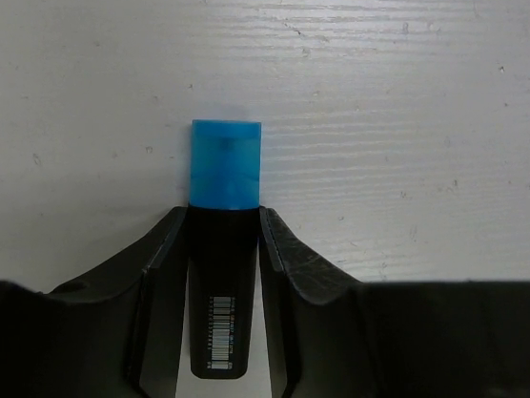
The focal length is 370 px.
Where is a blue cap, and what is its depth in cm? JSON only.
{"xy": [224, 171], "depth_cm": 13.7}
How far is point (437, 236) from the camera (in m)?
0.165
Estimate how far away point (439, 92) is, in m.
0.157
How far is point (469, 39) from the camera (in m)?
0.155
